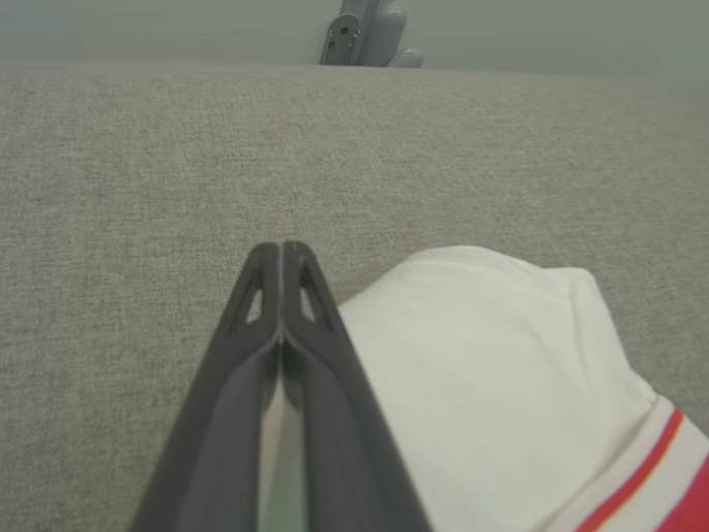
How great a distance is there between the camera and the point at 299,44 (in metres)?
0.556

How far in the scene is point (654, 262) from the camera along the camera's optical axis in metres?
0.221

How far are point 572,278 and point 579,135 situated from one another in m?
0.127

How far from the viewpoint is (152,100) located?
0.202 m

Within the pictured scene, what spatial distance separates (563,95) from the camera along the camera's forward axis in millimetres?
303

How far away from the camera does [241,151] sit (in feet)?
0.645

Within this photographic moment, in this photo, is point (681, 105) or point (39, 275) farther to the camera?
point (681, 105)

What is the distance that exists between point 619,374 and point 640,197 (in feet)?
0.384

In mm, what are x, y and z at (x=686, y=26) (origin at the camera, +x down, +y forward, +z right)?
(-323, 725, 443)

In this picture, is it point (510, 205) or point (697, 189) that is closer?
point (510, 205)

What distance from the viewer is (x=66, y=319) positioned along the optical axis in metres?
0.134

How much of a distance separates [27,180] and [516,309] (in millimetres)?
165

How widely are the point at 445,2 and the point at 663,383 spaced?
52.6 centimetres

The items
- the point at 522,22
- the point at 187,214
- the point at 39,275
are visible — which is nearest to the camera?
the point at 39,275

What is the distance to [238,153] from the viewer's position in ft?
0.640

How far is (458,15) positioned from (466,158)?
0.453 m

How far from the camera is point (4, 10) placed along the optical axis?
0.413 metres

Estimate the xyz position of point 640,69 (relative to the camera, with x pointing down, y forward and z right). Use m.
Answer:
(-0.281, 0.767, 0.403)

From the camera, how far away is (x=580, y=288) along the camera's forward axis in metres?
0.175

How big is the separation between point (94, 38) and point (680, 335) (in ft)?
1.743

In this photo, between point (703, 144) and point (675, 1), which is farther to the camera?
point (675, 1)

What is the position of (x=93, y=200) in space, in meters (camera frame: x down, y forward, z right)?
(-0.022, 0.160, -0.089)

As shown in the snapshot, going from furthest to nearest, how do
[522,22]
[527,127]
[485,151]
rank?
1. [522,22]
2. [527,127]
3. [485,151]
